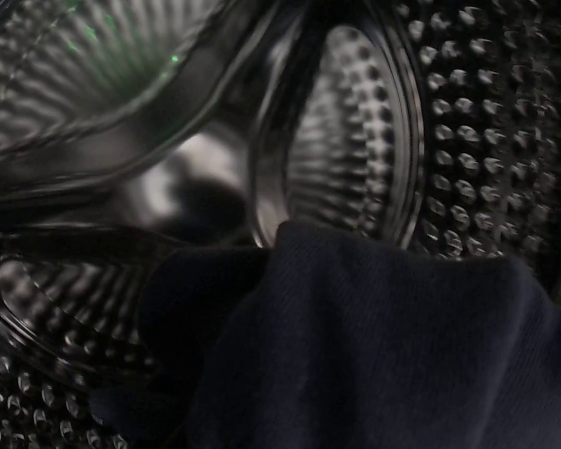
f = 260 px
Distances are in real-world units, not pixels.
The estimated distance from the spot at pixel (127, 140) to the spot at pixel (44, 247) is 0.110 m.
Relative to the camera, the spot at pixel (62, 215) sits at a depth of 0.152 m.
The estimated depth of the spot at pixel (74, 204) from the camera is 0.152 m.
